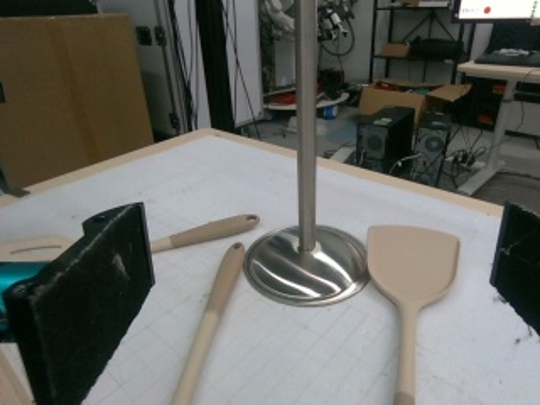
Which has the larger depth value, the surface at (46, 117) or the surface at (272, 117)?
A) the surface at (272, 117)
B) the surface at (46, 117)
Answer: A) the surface at (272, 117)
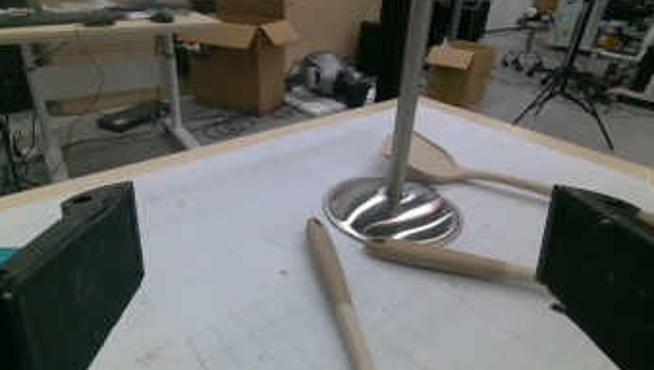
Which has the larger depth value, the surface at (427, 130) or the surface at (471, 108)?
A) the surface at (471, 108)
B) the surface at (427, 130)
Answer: A) the surface at (471, 108)
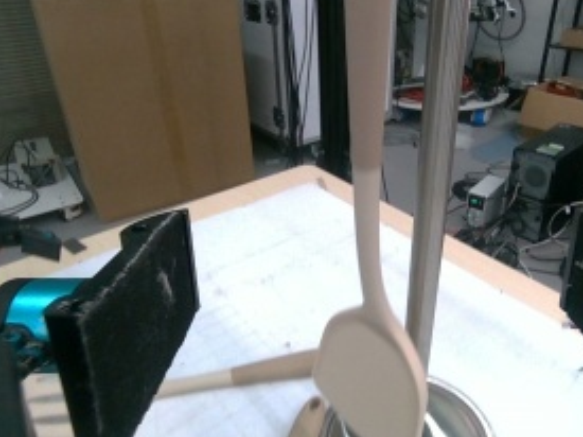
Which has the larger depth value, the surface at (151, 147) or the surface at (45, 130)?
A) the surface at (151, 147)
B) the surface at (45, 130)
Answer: B) the surface at (45, 130)
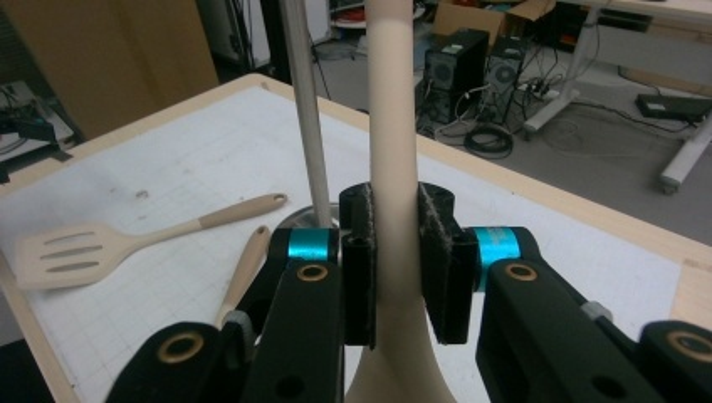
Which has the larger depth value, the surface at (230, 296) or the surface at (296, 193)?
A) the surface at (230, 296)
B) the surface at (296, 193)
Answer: B) the surface at (296, 193)
